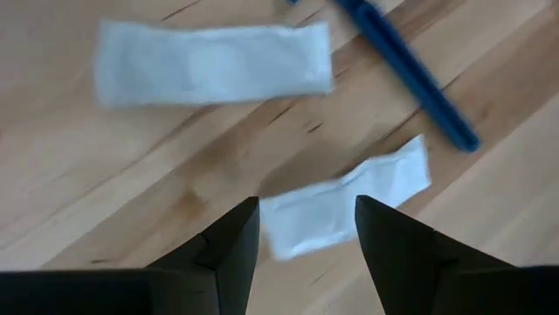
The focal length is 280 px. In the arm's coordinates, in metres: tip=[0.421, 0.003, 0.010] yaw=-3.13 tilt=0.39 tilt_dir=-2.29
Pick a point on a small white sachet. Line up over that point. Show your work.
Small white sachet: at (345, 207)
Spot straight below the gripper: (303, 199)
Error right in the picture ≈ 0.019 m
Error up in the picture ≈ -0.004 m
Picture right, in the arm's axes = (cos(yaw), sin(yaw)) = (cos(-3.13), sin(-3.13)) = (-1.000, -0.012)
Picture up, in the arm's axes = (-sin(yaw), cos(yaw)) = (0.012, -1.000)
Move = error right * picture right + error up * picture up = 0.019 * (-1.000, -0.012) + (-0.004) * (0.012, -1.000) = (-0.019, 0.004) m
New position = tip + move = (0.421, 0.003) + (-0.019, 0.004) = (0.402, 0.007) m
Length of the move = sqrt((-0.019)^2 + 0.004^2) = 0.019 m
Already lined up (within 0.02 m)? 0.019 < 0.02, so yes
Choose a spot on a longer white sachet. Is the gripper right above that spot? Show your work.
Longer white sachet: at (213, 64)
Spot straight below the gripper: (303, 199)
Error right in the picture ≈ -0.036 m
Error up in the picture ≈ 0.054 m
Picture right, in the arm's axes = (cos(yaw), sin(yaw)) = (cos(-3.13), sin(-3.13)) = (-1.000, -0.012)
Picture up, in the arm's axes = (-sin(yaw), cos(yaw)) = (0.012, -1.000)
Move = error right * picture right + error up * picture up = -0.036 * (-1.000, -0.012) + 0.054 * (0.012, -1.000) = (0.037, -0.054) m
New position = tip + move = (0.421, 0.003) + (0.037, -0.054) = (0.458, -0.051) m
Length of the move = sqrt(0.037^2 + (-0.054)^2) = 0.065 m
Lined up (within 0.02 m)? 0.065 >= 0.02, so no
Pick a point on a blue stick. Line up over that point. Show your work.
Blue stick: at (407, 71)
Spot straight below the gripper: (303, 199)
Error right in the picture ≈ 0.045 m
Error up in the picture ≈ 0.054 m
Picture right, in the arm's axes = (cos(yaw), sin(yaw)) = (cos(-3.13), sin(-3.13)) = (-1.000, -0.012)
Picture up, in the arm's axes = (-sin(yaw), cos(yaw)) = (0.012, -1.000)
Move = error right * picture right + error up * picture up = 0.045 * (-1.000, -0.012) + 0.054 * (0.012, -1.000) = (-0.044, -0.055) m
New position = tip + move = (0.421, 0.003) + (-0.044, -0.055) = (0.377, -0.052) m
Length of the move = sqrt((-0.044)^2 + (-0.055)^2) = 0.070 m
Already lined up (within 0.02 m)? 0.070 >= 0.02, so no
